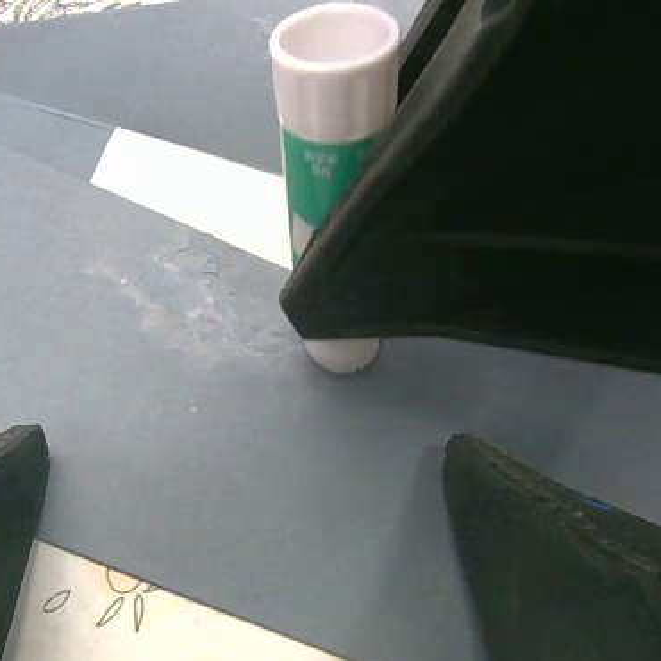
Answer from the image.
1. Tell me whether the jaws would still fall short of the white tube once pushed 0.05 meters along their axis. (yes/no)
No.
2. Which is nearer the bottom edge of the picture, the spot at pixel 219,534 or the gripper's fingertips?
The spot at pixel 219,534.
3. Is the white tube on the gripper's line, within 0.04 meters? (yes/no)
No.
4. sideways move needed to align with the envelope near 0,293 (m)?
left 0.060
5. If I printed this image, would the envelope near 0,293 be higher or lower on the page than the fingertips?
Higher.
